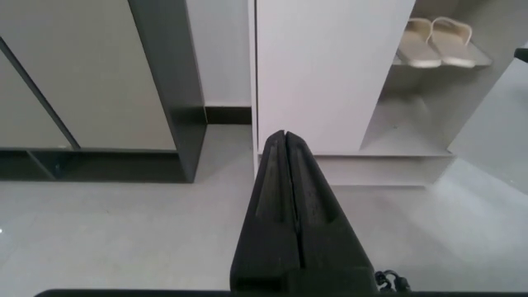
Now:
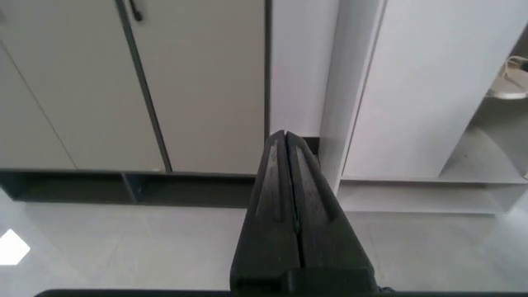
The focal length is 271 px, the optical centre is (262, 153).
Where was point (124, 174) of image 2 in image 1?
[29, 151]
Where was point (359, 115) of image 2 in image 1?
[257, 85]
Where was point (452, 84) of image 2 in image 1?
[352, 49]
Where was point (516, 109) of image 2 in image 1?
[447, 76]
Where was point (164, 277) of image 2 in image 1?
[75, 254]
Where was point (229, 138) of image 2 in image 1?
[125, 112]
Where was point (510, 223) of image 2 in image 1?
[439, 194]
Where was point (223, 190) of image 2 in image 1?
[145, 166]
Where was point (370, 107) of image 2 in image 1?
[267, 77]
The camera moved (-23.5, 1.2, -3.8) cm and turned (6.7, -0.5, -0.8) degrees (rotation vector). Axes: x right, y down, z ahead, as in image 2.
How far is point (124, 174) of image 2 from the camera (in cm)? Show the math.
Match in image 1: (29, 151)
Lens distortion: small
With the camera's turn undone = (29, 151) rotated by (-6.7, 0.5, 0.8) degrees = (32, 179)
Shift in x = 32 - 124 = -92 px
Pixels from centre = 32 - 262 = -230 px
Depth = (focal length * move right - pixels from centre * move ahead) / shift = (271 * (-23.5) - (-230) * (-3.8)) / (-92) = (-6368.5 - 874) / (-92) = -7242.5 / (-92) = 78.7 cm
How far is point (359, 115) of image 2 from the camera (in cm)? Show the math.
Match in image 1: (257, 85)
Lens distortion: small
With the camera's turn undone = (257, 85) rotated by (-6.7, 0.5, 0.8) degrees = (260, 118)
Shift in x = 260 - 359 = -99 px
Pixels from centre = 260 - 262 = -2 px
Depth = (focal length * move right - pixels from centre * move ahead) / shift = (271 * (-23.5) - (-2) * (-3.8)) / (-99) = (-6368.5 - 7.6) / (-99) = -6376.1 / (-99) = 64.4 cm
